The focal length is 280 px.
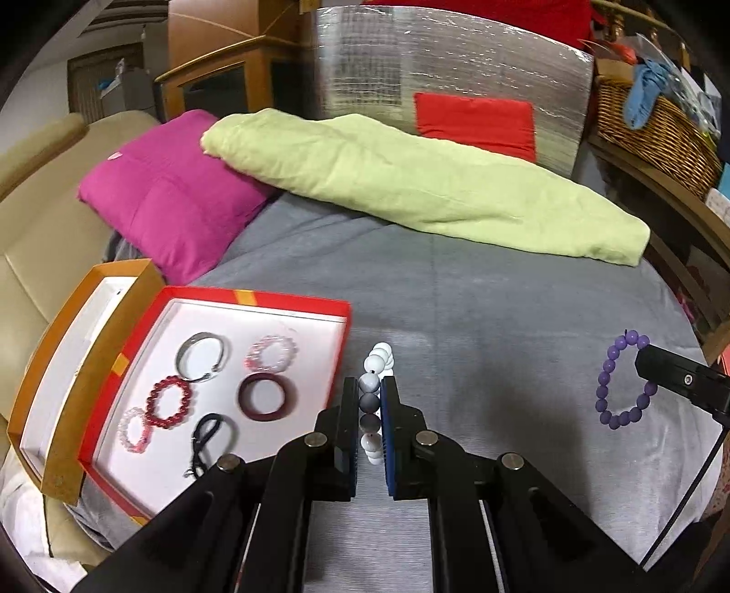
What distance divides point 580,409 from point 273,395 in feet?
1.003

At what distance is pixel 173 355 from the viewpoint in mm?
268

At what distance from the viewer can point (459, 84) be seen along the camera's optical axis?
0.653m

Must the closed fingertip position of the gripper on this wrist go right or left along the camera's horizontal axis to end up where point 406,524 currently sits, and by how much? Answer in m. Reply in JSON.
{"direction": "right", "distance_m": 0.031}

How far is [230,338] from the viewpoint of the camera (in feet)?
0.919

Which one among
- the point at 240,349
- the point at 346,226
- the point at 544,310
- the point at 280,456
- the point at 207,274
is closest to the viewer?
the point at 280,456

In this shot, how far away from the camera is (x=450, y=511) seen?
51 millimetres

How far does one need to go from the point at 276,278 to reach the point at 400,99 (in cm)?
81.9

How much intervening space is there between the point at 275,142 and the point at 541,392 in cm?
48.3

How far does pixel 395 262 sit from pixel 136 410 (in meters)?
0.376

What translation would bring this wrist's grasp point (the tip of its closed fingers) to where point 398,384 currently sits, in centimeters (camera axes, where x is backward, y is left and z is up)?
(-12.1, -3.2, -3.1)

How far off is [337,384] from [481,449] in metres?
0.141

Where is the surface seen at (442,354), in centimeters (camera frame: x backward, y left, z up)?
(-27.5, -7.9, -4.2)

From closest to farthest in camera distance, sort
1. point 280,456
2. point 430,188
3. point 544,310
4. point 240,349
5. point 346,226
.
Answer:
point 280,456 < point 240,349 < point 544,310 < point 430,188 < point 346,226

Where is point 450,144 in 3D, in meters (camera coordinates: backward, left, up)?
(-0.605, -0.220, 0.436)

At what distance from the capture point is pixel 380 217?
17.31 inches

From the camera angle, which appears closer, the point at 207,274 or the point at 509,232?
the point at 207,274

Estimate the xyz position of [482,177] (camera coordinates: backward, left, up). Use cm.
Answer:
(-40.5, -19.8, 23.0)

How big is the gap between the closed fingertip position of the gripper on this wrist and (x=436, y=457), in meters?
0.064

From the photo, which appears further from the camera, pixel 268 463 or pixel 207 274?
pixel 207 274

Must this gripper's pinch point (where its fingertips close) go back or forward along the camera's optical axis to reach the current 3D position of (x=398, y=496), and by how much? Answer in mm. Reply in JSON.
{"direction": "back", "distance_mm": 64}

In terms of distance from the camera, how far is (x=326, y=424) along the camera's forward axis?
9.1 centimetres

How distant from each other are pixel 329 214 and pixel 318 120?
65.4cm

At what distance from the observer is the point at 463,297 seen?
332 millimetres

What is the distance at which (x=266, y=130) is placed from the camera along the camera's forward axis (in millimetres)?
358

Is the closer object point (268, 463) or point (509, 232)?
point (268, 463)

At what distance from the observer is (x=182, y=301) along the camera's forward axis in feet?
1.053
